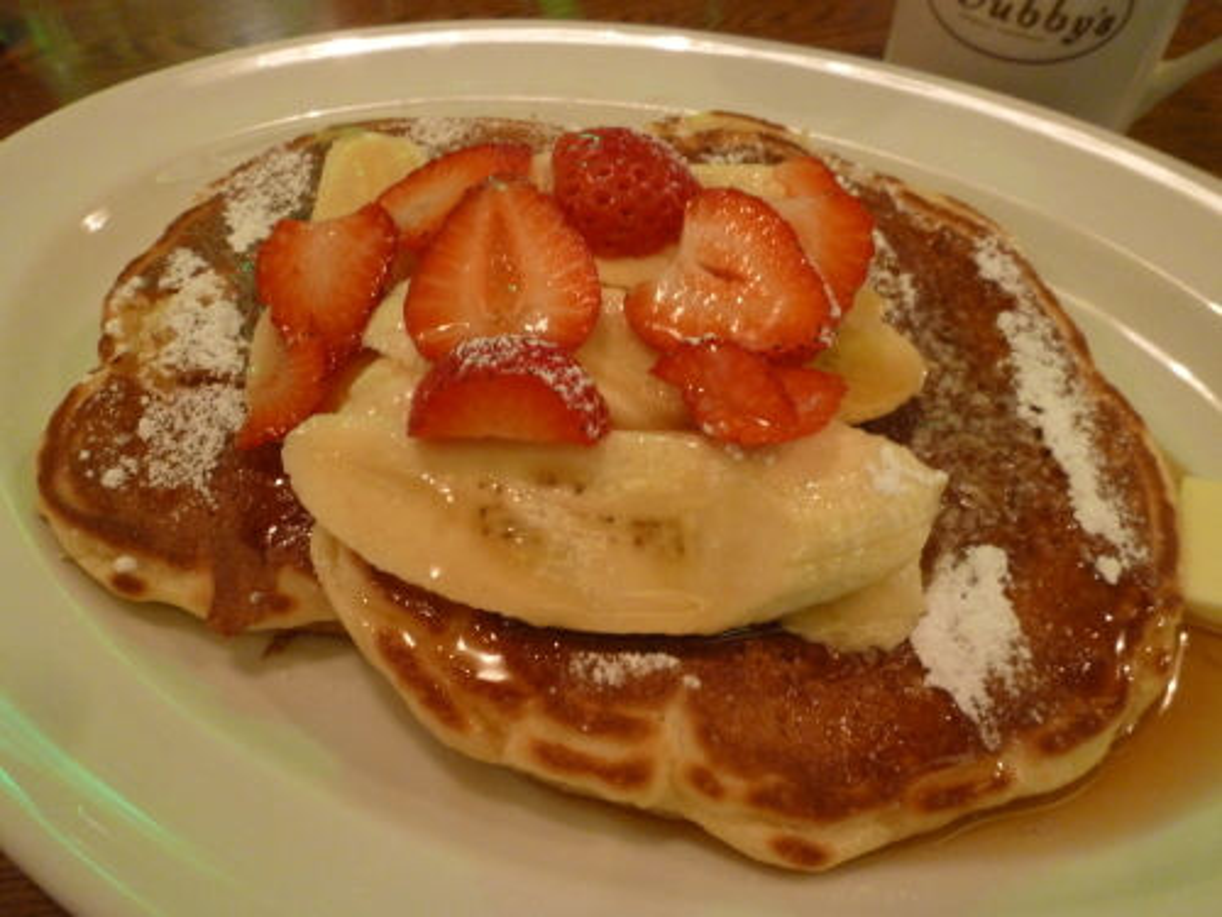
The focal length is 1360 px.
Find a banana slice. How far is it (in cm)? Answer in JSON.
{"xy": [617, 519], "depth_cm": 22.8}
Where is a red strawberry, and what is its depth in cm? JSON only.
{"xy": [734, 282], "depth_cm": 23.8}
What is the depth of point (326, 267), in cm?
25.1
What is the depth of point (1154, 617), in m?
0.248
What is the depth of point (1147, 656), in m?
0.245
